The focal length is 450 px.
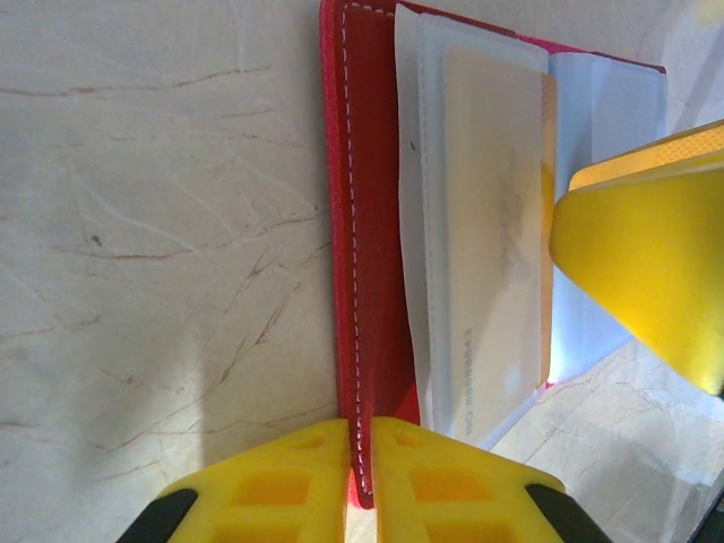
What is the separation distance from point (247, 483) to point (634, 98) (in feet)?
0.513

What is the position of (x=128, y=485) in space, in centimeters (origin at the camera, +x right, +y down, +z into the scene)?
(-3.5, 3.3, 6.8)

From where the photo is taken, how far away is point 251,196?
2.96 inches

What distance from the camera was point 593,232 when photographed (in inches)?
3.20

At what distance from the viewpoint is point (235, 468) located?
0.068m

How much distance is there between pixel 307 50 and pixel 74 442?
0.073 m

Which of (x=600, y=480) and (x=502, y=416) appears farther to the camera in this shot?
(x=600, y=480)

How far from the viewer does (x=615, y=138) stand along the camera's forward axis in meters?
0.136

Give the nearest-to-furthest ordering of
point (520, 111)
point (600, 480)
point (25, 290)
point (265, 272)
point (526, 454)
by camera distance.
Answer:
point (25, 290)
point (265, 272)
point (520, 111)
point (526, 454)
point (600, 480)

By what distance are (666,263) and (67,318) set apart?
89 millimetres

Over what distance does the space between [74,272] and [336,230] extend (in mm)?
43

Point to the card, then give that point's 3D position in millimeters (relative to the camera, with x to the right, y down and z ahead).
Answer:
(498, 226), at (34, -11, 105)

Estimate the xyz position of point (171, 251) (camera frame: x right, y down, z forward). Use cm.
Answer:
(-2.8, -0.3, 6.8)

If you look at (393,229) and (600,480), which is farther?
(600,480)

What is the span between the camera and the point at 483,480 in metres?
0.066

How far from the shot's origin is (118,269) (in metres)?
0.064

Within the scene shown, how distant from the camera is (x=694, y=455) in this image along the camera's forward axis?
0.296m

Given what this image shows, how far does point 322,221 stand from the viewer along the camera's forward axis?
0.279 feet
